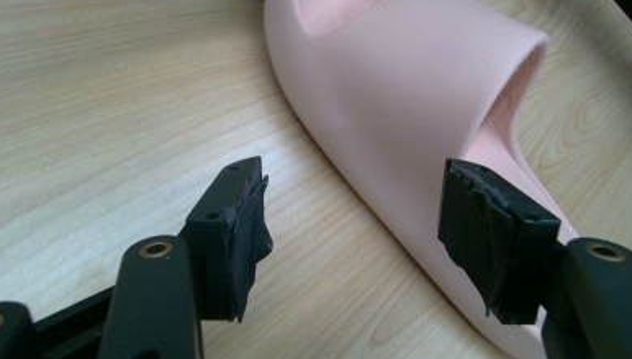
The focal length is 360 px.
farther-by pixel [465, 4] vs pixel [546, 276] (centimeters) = 9
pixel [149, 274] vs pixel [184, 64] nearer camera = pixel [149, 274]
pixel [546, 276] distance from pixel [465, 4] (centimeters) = 14
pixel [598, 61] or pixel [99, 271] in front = pixel [99, 271]
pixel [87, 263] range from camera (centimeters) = 13
